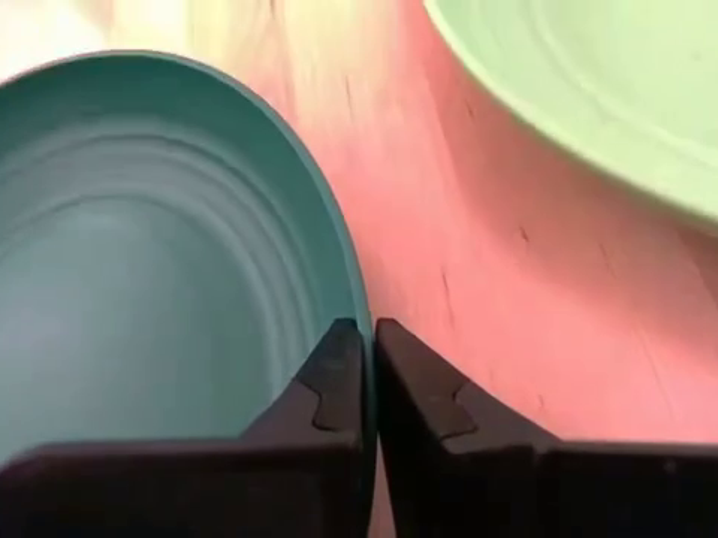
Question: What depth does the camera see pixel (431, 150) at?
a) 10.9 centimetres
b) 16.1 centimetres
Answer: b

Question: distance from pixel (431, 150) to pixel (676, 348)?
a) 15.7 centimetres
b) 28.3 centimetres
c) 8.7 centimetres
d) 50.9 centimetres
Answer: c

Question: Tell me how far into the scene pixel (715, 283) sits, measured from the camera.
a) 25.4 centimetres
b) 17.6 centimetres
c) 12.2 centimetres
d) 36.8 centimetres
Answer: c

